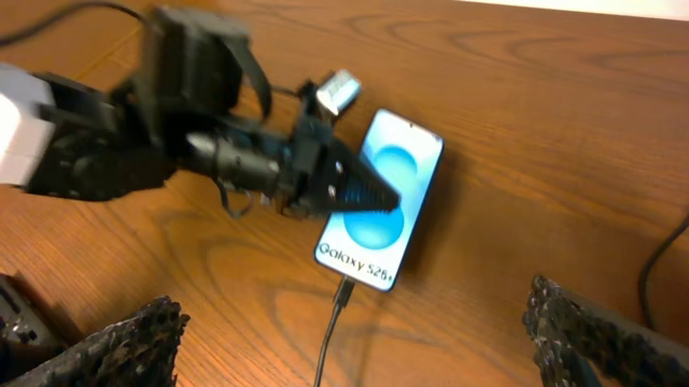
aim check on the phone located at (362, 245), tolerance 4 cm
Reply YES or NO.
NO
Would moving the gripper 7 cm in its pointing direction leave it still before the phone? Reply YES or NO.
YES
